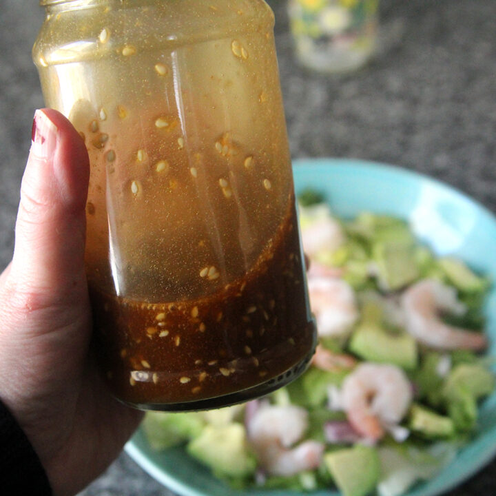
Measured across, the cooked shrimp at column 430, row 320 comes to three centimetres.
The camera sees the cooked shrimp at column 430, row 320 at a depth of fifty-one centimetres.
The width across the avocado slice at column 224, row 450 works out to three centimetres.
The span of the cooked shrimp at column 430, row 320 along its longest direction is five centimetres.
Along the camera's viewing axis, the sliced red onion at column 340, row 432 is forty-six centimetres out.
